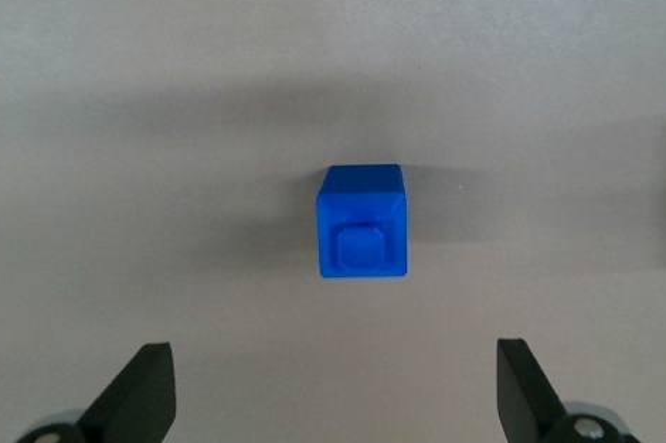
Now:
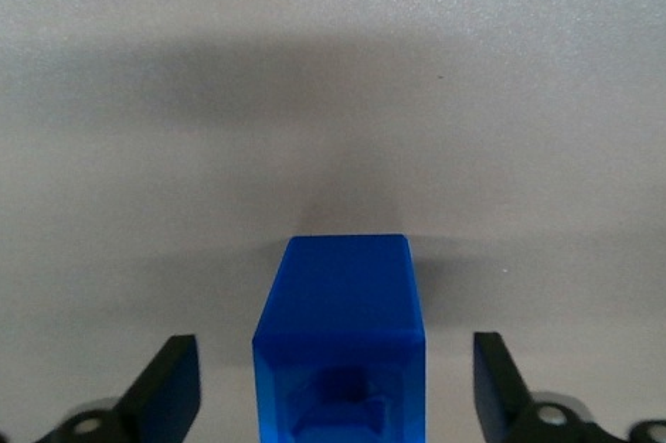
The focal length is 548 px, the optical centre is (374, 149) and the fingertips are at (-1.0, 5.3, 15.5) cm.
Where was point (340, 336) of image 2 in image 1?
[361, 195]
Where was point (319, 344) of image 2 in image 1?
[351, 198]
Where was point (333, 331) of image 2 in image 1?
[358, 193]
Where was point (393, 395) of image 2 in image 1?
[388, 230]
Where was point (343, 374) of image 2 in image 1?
[362, 213]
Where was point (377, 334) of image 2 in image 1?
[381, 194]
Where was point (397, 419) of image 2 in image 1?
[390, 243]
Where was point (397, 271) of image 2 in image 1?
[393, 176]
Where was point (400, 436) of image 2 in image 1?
[392, 253]
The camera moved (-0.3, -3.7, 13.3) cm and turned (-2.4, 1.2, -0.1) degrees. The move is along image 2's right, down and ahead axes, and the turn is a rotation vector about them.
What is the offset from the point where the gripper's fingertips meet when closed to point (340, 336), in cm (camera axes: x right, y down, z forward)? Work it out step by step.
In image 1: (361, 195)
Lens distortion: small
Corrected for the turn = (361, 195) rotated by (2.4, -1.2, 0.1) degrees = (349, 172)
Shift in y = 172 − 336 = -164 px
Pixels from centre = 172 − 149 = 23 px
Depth = (focal length × move down − pixels from centre × move ahead) / shift = (548 × (-3.7) − 23 × 13.3) / (-164) = (-2027.6 − 305.9) / (-164) = -2333.5 / (-164) = 14.2 cm
Right of the camera = (x − centre x) × depth / focal length = (340 − 374) × 14.2 / 548 = -0.9 cm
Down from the camera = (y − centre y) × depth / focal length = (336 − 149) × 14.2 / 548 = 4.8 cm
From the fingertips = (right, down, depth) − fingertips = (-0.9, 4.8, 14.2) − (-1.0, 5.3, 15.5) = (0.1, -0.5, -1.3) cm
Would the fingertips close on that exact spot? yes
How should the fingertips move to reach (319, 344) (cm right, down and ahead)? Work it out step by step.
In image 1: (351, 198)
Lens distortion: small
Corrected for the turn = (351, 198) rotated by (2.4, -1.2, 0.1) degrees = (340, 175)
Shift in y = 175 − 344 = -169 px
Pixels from centre = 175 − 149 = 26 px
Depth = (focal length × move down − pixels from centre × move ahead) / shift = (548 × (-3.7) − 26 × 13.3) / (-169) = (-2027.6 − 345.8) / (-169) = -2373.4 / (-169) = 14.0 cm
Right of the camera = (x − centre x) × depth / focal length = (319 − 374) × 14.0 / 548 = -1.4 cm
Down from the camera = (y − centre y) × depth / focal length = (344 − 149) × 14.0 / 548 = 5.0 cm
From the fingertips = (right, down, depth) − fingertips = (-1.4, 5.0, 14.0) − (-1.0, 5.3, 15.5) = (-0.4, -0.3, -1.5) cm
Would the fingertips close on that exact spot? yes
